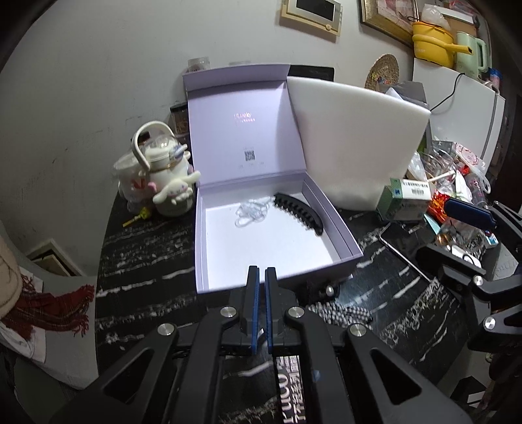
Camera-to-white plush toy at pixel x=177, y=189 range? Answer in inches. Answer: 13.2 in
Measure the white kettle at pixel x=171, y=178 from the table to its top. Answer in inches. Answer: 6.3 in
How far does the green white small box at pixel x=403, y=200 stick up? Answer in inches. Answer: 3.5 in
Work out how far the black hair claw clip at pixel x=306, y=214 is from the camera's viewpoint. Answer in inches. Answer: 14.3 in
